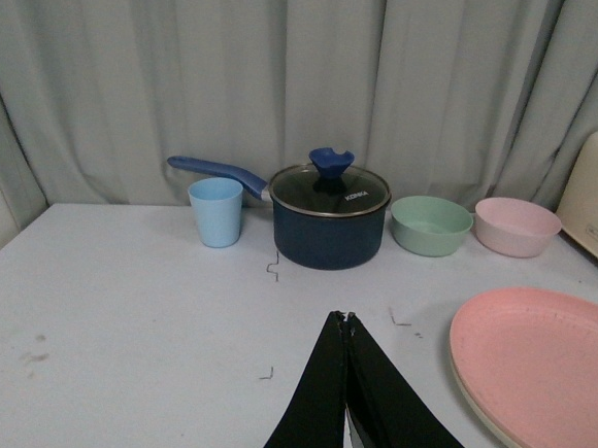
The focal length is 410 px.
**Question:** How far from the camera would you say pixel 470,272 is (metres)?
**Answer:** 0.565 m

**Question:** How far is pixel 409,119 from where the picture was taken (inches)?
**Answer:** 23.4 in

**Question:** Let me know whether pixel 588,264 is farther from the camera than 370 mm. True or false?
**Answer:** True

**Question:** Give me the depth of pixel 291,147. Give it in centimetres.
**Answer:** 62.2 cm

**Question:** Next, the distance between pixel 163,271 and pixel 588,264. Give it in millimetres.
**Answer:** 600 mm

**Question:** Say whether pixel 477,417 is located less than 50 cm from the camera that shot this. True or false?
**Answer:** True

